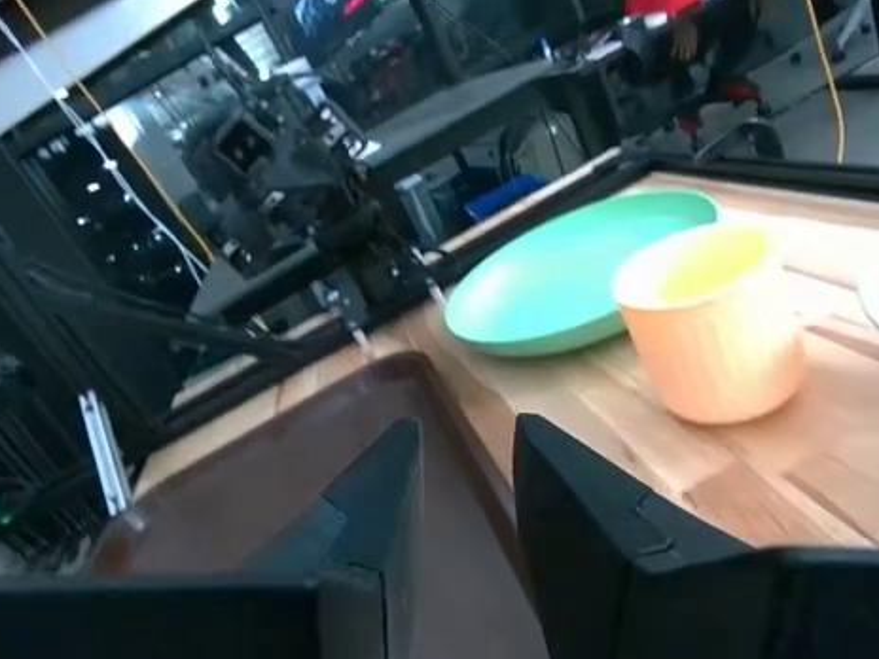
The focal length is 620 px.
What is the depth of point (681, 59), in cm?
252.6
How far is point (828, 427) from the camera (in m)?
0.314
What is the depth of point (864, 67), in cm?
315.0
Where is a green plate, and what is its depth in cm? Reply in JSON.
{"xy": [531, 307], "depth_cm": 59.7}
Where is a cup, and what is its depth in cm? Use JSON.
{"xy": [679, 320], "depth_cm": 31.4}
